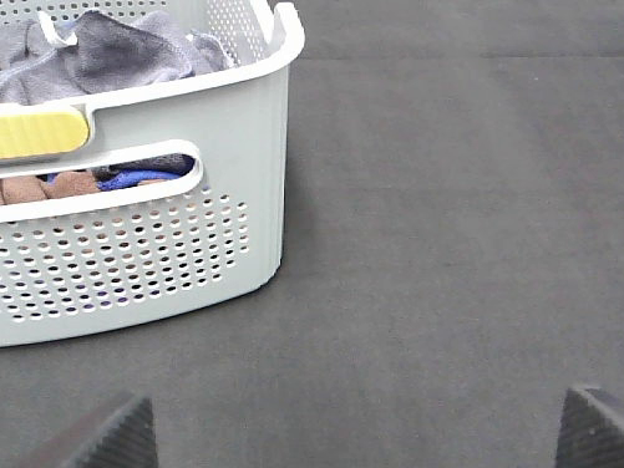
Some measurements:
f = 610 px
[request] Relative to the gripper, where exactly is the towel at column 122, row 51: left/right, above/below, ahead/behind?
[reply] To get to the towel at column 122, row 51: 17.2 cm left, 6.2 cm up and 40.0 cm forward.
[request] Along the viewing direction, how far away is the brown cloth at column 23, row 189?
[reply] 41.9 cm.
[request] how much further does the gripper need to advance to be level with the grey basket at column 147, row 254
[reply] About 25.5 cm.
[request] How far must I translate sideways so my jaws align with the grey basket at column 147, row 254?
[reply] 12.4 cm left.
